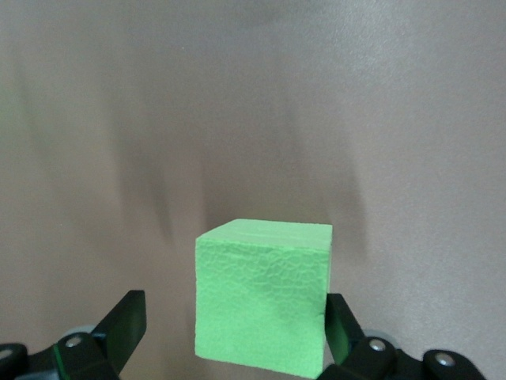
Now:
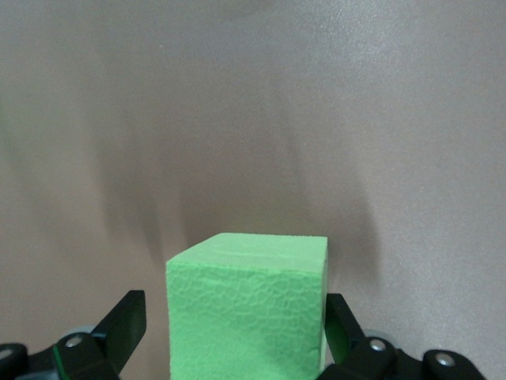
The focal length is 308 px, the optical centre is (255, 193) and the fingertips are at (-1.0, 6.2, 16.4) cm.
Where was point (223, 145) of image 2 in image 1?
[235, 139]
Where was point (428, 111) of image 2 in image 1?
[416, 116]
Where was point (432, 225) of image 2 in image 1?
[416, 216]
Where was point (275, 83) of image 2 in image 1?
[284, 86]
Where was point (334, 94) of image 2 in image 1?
[335, 98]
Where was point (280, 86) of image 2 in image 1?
[288, 89]
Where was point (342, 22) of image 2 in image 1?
[345, 35]
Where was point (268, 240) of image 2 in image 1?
[280, 225]
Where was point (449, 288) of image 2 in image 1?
[428, 272]
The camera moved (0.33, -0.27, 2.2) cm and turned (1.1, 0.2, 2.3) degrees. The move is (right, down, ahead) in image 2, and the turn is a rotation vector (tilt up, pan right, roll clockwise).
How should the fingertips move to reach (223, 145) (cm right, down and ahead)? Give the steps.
Same point in image 1: (235, 139)
Lens distortion: small
With the camera's turn undone = (235, 139) rotated by (-1.1, -0.2, -2.3) degrees = (232, 146)
Shift in x = 232 - 223 = 9 px, too small to triangulate
Depth by eye: about 17.2 cm
Right of the camera = (x - centre x) * depth / focal length = (223 - 255) * 17.2 / 308 = -1.8 cm
Down from the camera = (y - centre y) * depth / focal length = (145 - 193) * 17.2 / 308 = -2.7 cm
From the fingertips = (right, down, depth) - fingertips = (-1.8, -2.7, 17.2) - (-1.0, 6.2, 16.4) = (-0.8, -8.9, 0.8) cm
Would the fingertips close on that exact spot? no
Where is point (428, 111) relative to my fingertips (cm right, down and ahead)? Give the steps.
Same point in image 1: (416, 116)
Lens distortion: small
With the camera's turn undone = (416, 116) rotated by (-1.1, -0.2, -2.3) degrees = (411, 116)
Shift in x = 411 - 428 = -17 px
Pixels from centre = 411 - 255 = 156 px
Depth = (focal length * move right - pixels from centre * move ahead) / shift = (308 * 0.33 - 156 * 2.2) / (-17) = (101.64 - 343.2) / (-17) = -241.56 / (-17) = 14.2 cm
Right of the camera = (x - centre x) * depth / focal length = (428 - 255) * 14.2 / 308 = 8.0 cm
Down from the camera = (y - centre y) * depth / focal length = (111 - 193) * 14.2 / 308 = -3.8 cm
From the fingertips = (right, down, depth) - fingertips = (8.0, -3.8, 14.2) - (-1.0, 6.2, 16.4) = (9.0, -10.0, -2.2) cm
Would the fingertips close on that exact spot? no
